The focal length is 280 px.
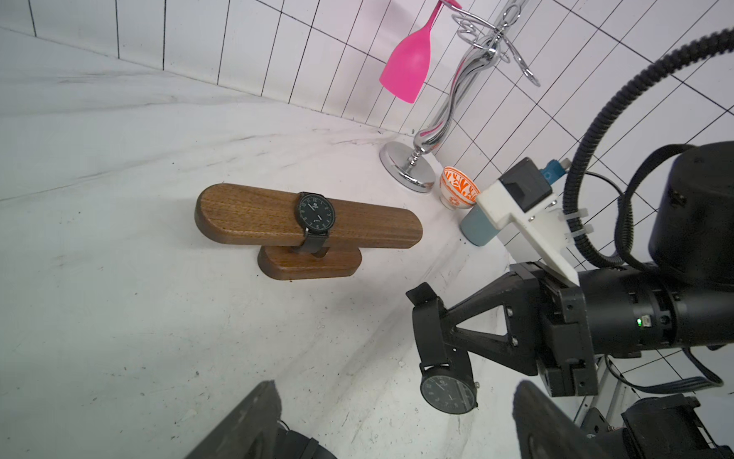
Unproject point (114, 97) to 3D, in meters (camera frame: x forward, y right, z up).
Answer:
(0.369, -0.303, 0.149)

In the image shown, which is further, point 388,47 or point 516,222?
point 388,47

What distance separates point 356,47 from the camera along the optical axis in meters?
0.592

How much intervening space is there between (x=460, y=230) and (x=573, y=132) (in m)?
0.342

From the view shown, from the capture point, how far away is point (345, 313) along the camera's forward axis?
0.332 metres

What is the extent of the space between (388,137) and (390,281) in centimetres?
44.0

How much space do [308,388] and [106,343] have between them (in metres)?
0.154

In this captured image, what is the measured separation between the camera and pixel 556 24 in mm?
636

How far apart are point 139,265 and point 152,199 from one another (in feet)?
0.251

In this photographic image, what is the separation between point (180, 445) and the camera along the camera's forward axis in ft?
0.664

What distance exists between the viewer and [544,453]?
0.230 ft

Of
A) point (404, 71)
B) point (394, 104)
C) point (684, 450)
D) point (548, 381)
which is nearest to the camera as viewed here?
point (548, 381)

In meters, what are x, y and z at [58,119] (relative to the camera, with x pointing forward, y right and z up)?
(0.315, -0.311, 0.104)

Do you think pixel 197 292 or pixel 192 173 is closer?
pixel 197 292

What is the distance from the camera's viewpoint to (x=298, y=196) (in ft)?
0.947

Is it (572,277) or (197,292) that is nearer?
(572,277)

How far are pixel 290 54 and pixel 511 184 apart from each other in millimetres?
510

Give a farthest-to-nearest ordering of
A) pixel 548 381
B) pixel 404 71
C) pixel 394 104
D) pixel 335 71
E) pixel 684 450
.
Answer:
pixel 394 104 → pixel 335 71 → pixel 404 71 → pixel 684 450 → pixel 548 381

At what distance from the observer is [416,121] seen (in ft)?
2.740

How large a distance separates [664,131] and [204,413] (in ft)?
2.665

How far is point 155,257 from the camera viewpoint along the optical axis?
272mm

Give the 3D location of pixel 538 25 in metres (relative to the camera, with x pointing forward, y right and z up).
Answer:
(0.666, 0.423, 0.470)

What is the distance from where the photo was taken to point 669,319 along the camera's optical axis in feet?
0.527
